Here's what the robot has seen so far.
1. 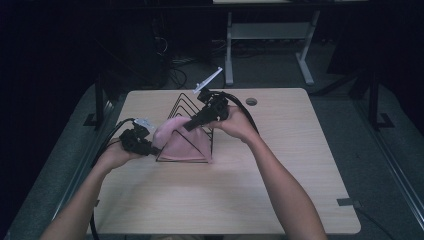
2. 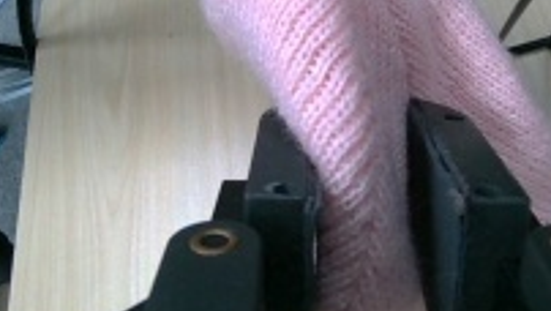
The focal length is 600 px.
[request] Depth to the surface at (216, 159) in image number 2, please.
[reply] about 13.3 inches
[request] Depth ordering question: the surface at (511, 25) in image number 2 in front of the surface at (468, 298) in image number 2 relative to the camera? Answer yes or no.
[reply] no
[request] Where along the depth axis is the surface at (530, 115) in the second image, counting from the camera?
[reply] about 4.9 inches
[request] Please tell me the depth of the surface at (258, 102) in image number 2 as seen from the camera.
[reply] about 13.5 inches
